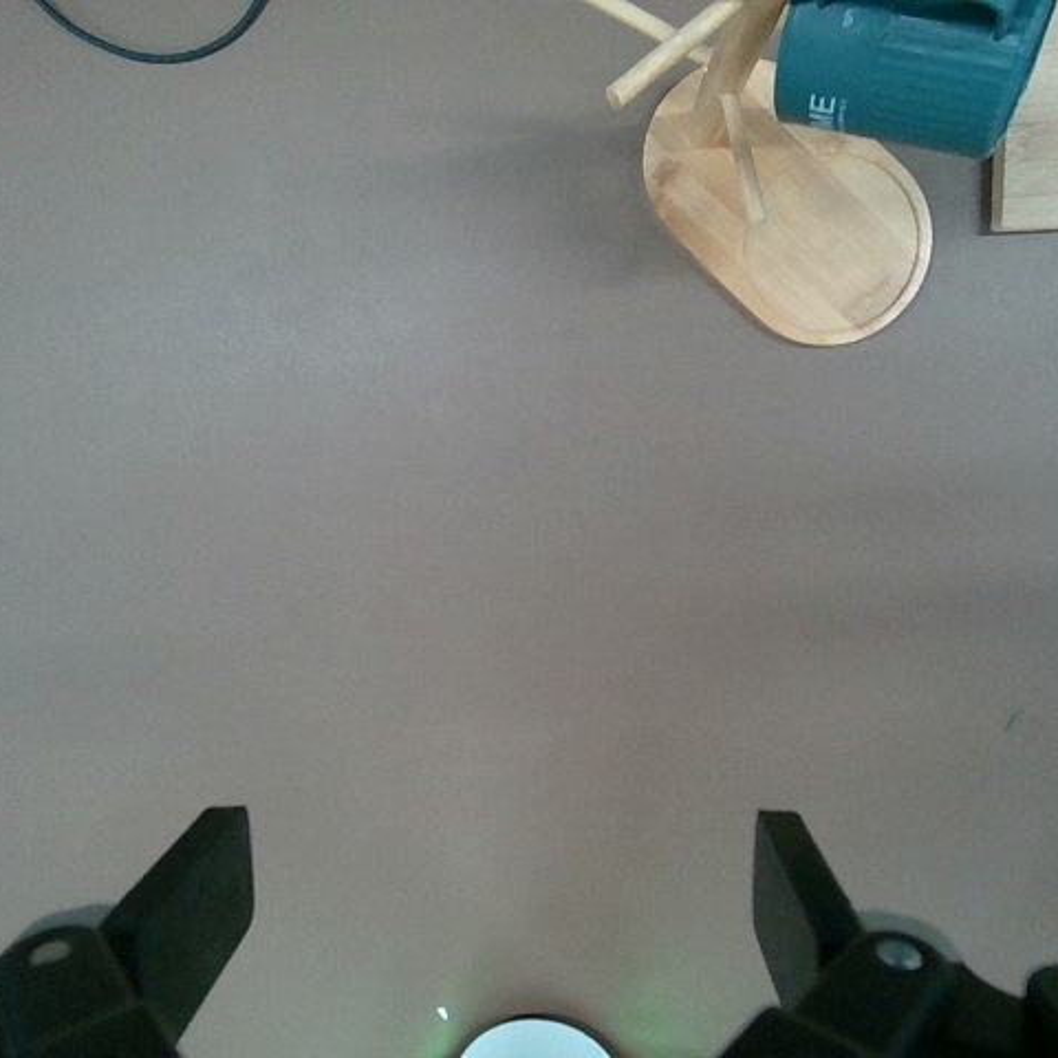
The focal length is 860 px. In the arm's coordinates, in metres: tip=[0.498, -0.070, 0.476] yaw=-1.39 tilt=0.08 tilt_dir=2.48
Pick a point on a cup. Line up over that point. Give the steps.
Cup: at (913, 76)
Spot straight below the gripper: (580, 531)
Offset right in the image ≈ 0.149 m
Offset up in the image ≈ 0.223 m
Image right, in the arm's axes = (cos(yaw), sin(yaw)) = (cos(-1.39), sin(-1.39)) = (0.180, -0.984)
Image up, in the arm's axes = (-sin(yaw), cos(yaw)) = (0.984, 0.180)
Move = offset right × image right + offset up × image up = 0.149 × (0.180, -0.984) + 0.223 × (0.984, 0.180) = (0.246, -0.106) m
Goal = tip + move = (0.498, -0.070) + (0.246, -0.106) = (0.744, -0.176) m
Distance to move = √(0.246² + (-0.106)²) = 0.268 m
Lined up before the move (within 0.02 m)? 0.268 ≥ 0.02, so no
